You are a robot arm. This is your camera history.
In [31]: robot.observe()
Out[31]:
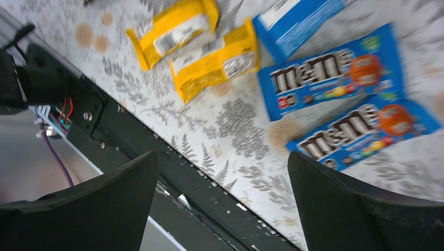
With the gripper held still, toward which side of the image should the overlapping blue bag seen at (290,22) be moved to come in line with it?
left
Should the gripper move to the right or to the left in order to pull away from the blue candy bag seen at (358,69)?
left
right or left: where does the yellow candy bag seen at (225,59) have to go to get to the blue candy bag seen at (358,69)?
right
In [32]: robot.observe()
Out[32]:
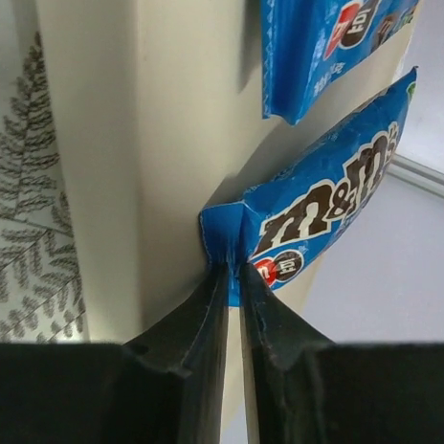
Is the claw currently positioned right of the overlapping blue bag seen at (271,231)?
nope
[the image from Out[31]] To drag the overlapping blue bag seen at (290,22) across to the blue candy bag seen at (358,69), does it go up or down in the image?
down
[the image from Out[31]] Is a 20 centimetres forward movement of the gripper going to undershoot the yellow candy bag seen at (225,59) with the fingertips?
nope
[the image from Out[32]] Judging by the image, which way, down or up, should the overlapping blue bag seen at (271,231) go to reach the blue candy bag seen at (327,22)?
up
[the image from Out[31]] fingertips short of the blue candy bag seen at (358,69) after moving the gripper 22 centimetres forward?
nope
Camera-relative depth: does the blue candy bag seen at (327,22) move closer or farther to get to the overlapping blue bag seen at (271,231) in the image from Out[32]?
farther
